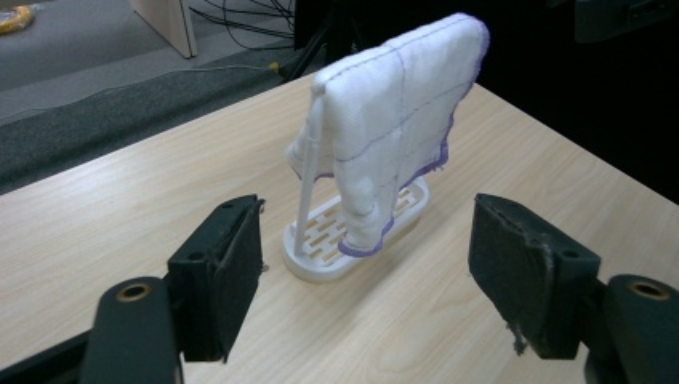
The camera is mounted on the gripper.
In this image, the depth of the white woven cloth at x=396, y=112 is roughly 20cm.
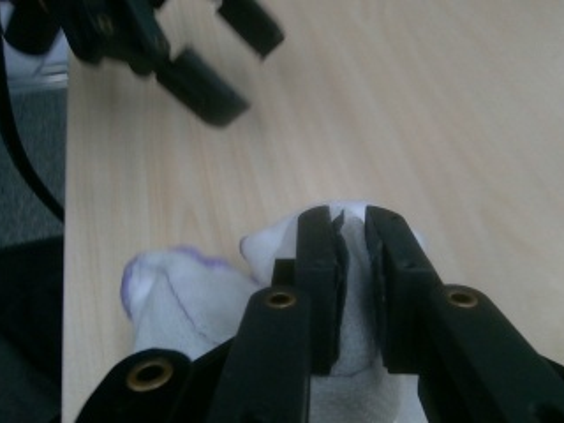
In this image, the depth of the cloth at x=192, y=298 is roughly 16cm.
